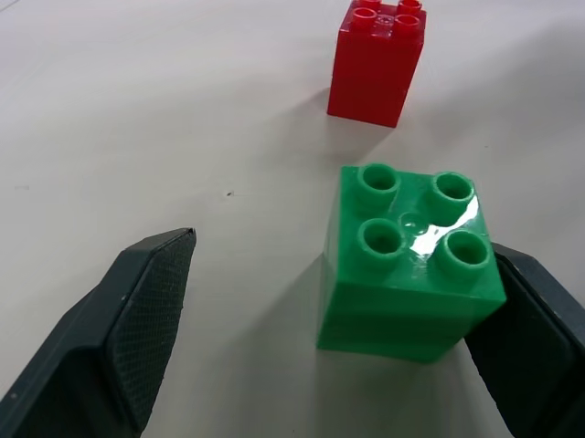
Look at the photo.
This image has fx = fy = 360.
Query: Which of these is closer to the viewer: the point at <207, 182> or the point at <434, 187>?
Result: The point at <434, 187> is closest.
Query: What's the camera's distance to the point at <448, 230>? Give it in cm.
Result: I'd say 7.4 centimeters.
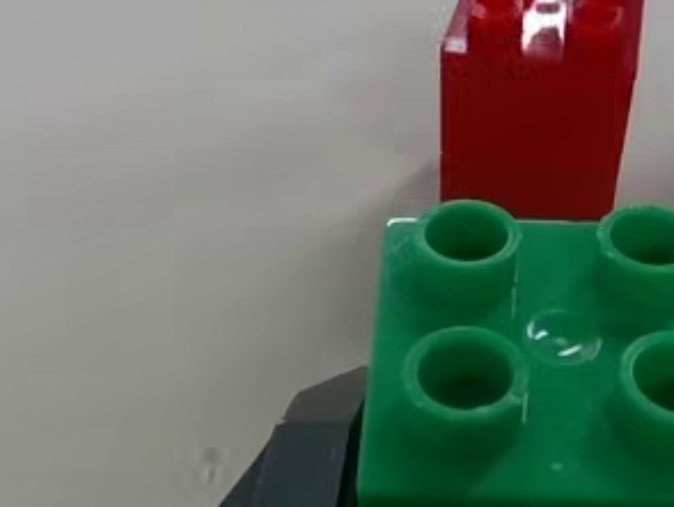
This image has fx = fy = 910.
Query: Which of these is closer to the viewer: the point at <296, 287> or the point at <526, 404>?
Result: The point at <526, 404> is closest.
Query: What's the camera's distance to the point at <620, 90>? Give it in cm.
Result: I'd say 14.4 centimeters.
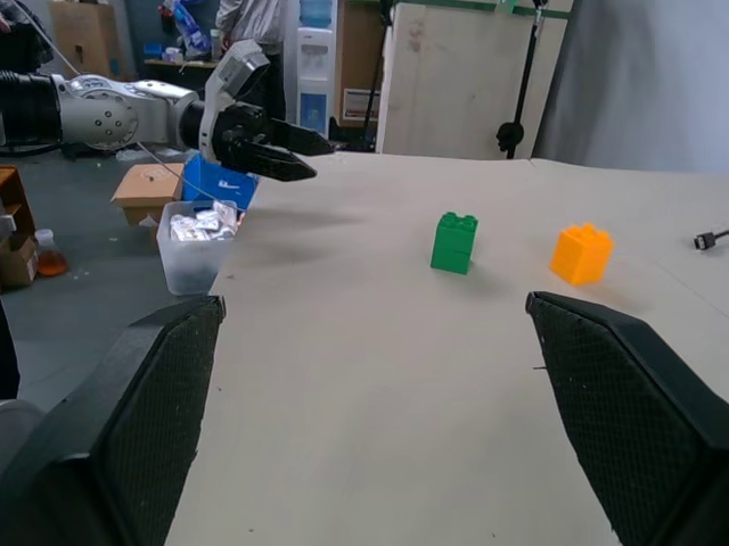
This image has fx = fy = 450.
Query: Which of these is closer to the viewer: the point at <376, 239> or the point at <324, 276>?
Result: The point at <324, 276> is closest.
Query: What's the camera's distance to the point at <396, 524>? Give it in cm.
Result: I'd say 18.4 centimeters.
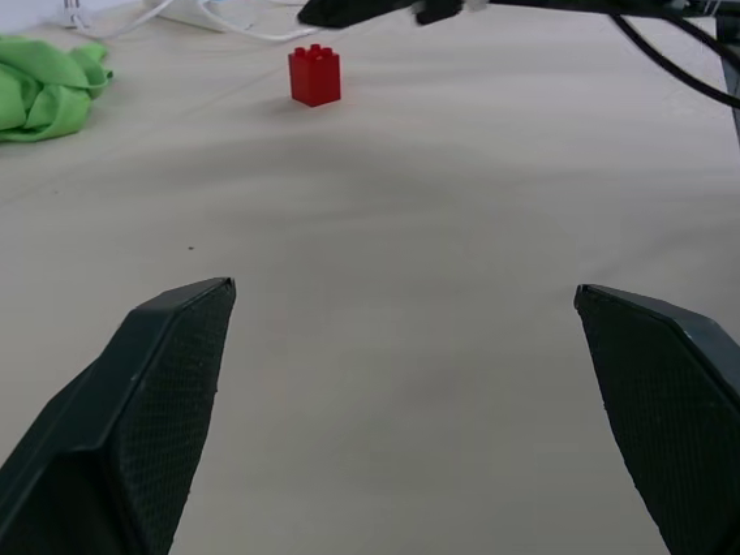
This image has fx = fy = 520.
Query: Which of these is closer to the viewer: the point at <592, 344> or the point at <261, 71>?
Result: The point at <592, 344> is closest.
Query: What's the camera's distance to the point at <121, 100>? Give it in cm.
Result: I'd say 47.2 centimeters.
